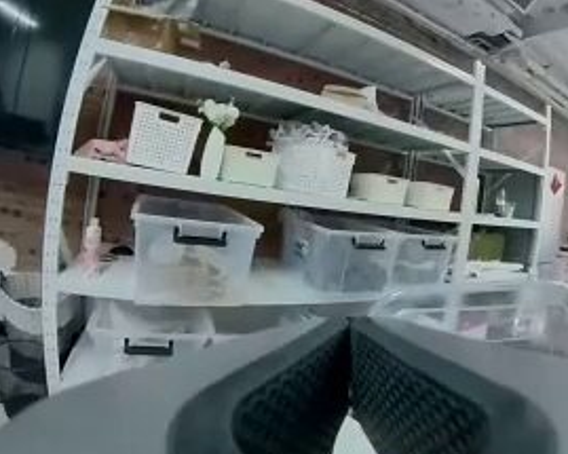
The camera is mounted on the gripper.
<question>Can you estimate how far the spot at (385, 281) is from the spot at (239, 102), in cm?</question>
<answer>112.9 cm or so.</answer>
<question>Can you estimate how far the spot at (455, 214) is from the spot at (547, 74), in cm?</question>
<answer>220.8 cm or so.</answer>
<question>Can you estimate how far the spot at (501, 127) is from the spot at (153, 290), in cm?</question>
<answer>294.5 cm or so.</answer>
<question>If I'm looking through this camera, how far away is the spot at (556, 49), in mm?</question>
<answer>2241 mm, roughly.</answer>
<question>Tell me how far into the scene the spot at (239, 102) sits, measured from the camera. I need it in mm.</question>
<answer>Roughly 1506 mm from the viewpoint.</answer>
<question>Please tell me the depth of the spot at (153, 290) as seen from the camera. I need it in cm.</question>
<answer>About 104.9 cm.</answer>
